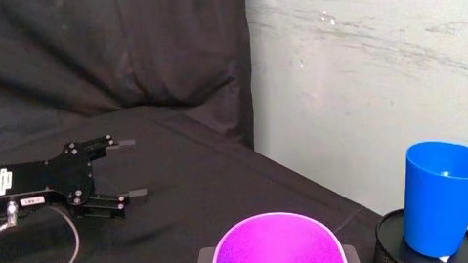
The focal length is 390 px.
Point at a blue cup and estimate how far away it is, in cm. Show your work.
Location: (429, 220)
Opposite edges: (445, 256), (451, 142)
Span in pixels = sqrt((451 - 445)^2 + (256 - 142)^2) = 114 px
Actual span ≈ 9.4 cm
Distance from the camera = focal length * actual span / span in pixels = 390 * 9.4 / 114 = 32.2 cm
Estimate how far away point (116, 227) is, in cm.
50.5
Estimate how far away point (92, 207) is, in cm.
38.8
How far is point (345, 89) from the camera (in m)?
0.836
